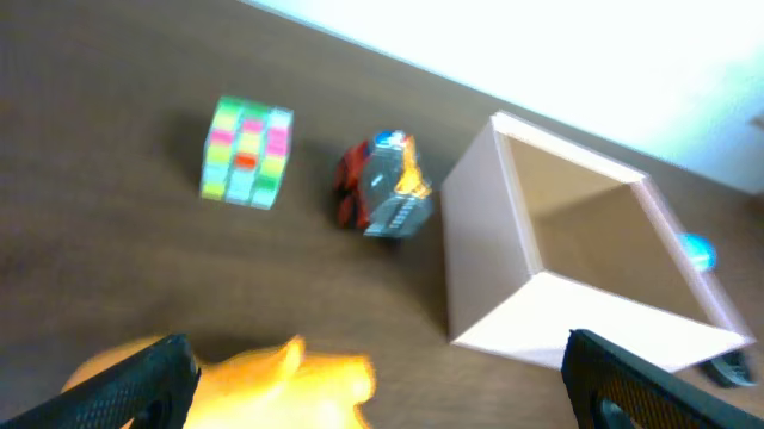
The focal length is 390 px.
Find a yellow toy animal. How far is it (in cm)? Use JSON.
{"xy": [279, 387], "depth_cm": 17.2}
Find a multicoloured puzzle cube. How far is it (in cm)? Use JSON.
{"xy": [251, 130], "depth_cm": 28.8}
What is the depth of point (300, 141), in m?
0.391
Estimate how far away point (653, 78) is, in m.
0.658
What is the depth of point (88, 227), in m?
0.254
